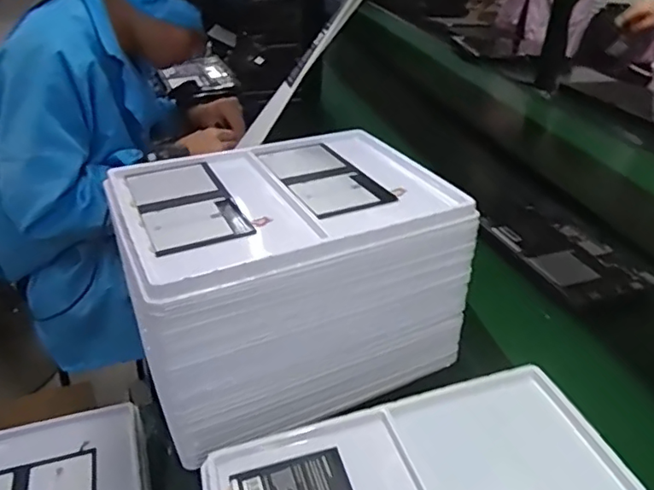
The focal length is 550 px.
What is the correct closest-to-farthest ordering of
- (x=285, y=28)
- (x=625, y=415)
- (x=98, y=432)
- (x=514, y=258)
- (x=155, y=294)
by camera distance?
(x=155, y=294) → (x=98, y=432) → (x=514, y=258) → (x=625, y=415) → (x=285, y=28)

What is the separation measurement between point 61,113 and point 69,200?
0.421 feet

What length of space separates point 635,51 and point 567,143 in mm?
382

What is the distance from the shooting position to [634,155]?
1423mm

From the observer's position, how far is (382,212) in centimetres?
55.9

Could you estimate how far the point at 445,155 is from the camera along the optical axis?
73.27 inches

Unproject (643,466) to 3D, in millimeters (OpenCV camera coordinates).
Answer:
(577, 404, 1009)

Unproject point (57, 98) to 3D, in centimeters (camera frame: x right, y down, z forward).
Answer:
(-37.7, -20.5, 77.6)

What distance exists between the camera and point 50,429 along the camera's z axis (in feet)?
2.460

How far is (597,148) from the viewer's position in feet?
4.942

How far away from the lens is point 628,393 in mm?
1053

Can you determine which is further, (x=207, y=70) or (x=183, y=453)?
(x=207, y=70)

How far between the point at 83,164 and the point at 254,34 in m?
0.641

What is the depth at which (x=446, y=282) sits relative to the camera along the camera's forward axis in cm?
58.3

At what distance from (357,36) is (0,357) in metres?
1.393

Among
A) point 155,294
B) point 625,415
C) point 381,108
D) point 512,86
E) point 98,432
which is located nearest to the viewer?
point 155,294

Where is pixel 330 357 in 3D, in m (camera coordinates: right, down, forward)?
(0.004, 0.113, 0.558)

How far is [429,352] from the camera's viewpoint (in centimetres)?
63.0

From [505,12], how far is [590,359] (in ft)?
5.827

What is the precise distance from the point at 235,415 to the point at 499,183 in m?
1.435

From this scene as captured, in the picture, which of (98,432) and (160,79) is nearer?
(98,432)

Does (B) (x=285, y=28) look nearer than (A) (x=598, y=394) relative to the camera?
No

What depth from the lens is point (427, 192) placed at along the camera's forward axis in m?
0.581
